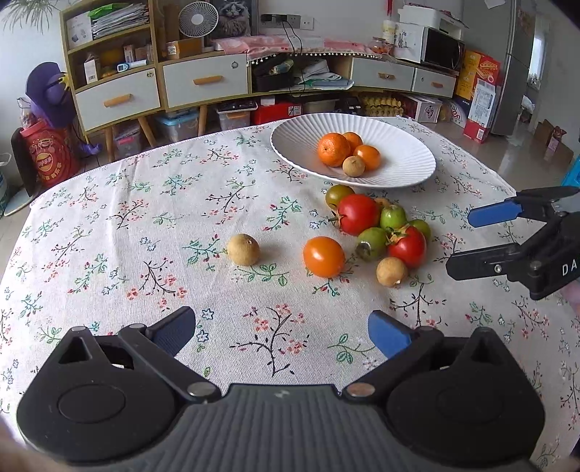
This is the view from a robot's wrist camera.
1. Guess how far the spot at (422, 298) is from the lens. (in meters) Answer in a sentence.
The camera is separated from the spot at (422, 298) by 0.20 m.
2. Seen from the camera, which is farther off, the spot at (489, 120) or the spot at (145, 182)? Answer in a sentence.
Between the spot at (489, 120) and the spot at (145, 182), the greater distance from the camera belongs to the spot at (489, 120).
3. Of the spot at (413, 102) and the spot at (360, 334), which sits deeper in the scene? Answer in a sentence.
Between the spot at (360, 334) and the spot at (413, 102), the one that lies farther from the camera is the spot at (413, 102).
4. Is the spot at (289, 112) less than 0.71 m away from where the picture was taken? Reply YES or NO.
NO
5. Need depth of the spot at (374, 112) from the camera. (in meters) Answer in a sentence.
The z-distance from the camera to the spot at (374, 112) is 1.39 m.
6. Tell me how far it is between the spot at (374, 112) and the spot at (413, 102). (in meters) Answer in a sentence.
The actual distance between the spot at (374, 112) and the spot at (413, 102) is close to 0.33 m.
